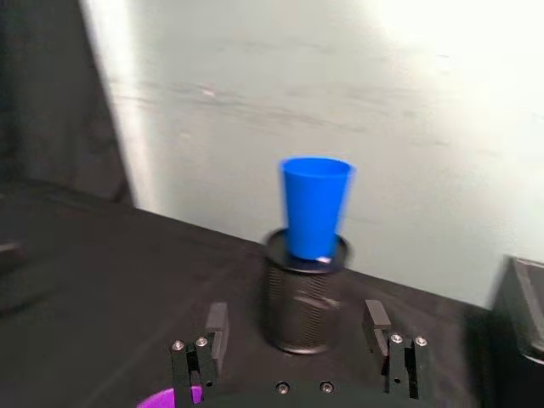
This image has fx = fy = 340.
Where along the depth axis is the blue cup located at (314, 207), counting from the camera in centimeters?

27.5 cm

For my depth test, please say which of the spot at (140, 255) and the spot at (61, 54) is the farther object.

the spot at (61, 54)

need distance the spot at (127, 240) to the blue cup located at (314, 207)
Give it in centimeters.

35.1 cm

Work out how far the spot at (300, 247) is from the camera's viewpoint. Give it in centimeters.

29.9 cm

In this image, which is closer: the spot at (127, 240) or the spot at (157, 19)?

the spot at (127, 240)

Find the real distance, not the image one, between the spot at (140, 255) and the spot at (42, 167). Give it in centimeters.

48.4 cm

